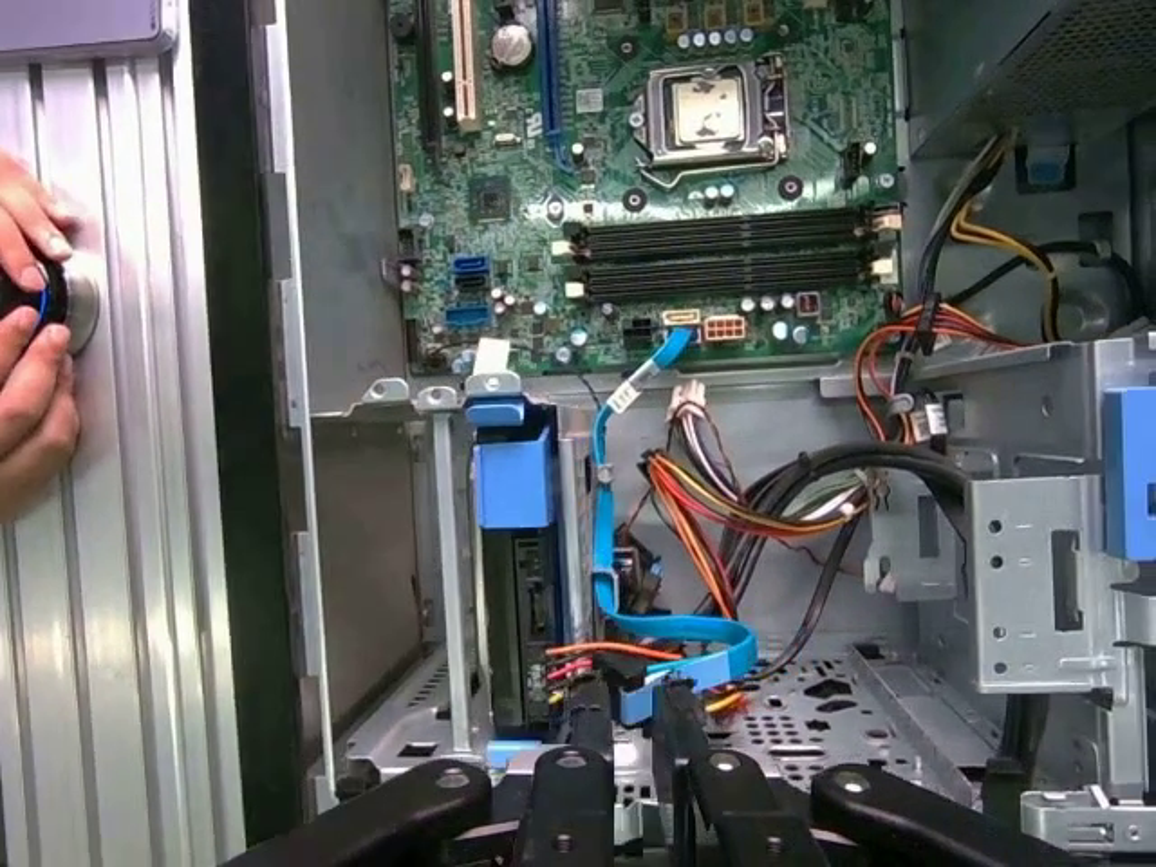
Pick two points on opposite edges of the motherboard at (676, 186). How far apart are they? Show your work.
Physical size ≈ 24.9 cm
Endpoints: (398, 186), (900, 186)
Apparent size = 900 − 398 = 502 px
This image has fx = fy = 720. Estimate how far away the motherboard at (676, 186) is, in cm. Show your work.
Depth = focal length × physical size / apparent size = 720 × 24.9 / 502 = 35.7 cm
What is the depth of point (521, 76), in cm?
36.2
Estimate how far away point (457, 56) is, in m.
0.349
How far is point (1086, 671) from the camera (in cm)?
20.2
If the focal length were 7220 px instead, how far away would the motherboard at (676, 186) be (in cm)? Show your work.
Depth = focal length × physical size / apparent size = 7220 × 24.9 / 502 = 358.1 cm
